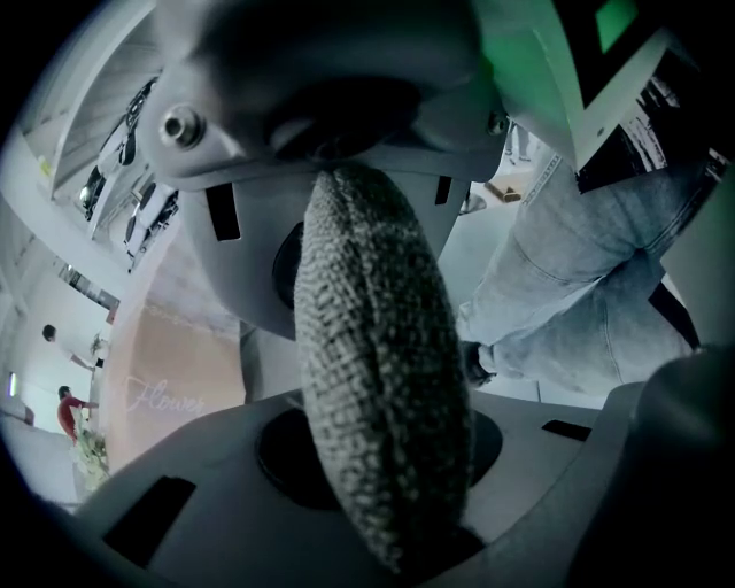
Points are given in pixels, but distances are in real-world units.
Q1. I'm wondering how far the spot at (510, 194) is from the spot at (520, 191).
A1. 11.2 centimeters

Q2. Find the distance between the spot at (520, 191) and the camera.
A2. 124.6 centimeters

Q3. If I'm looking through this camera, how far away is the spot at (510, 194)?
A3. 132.5 centimeters

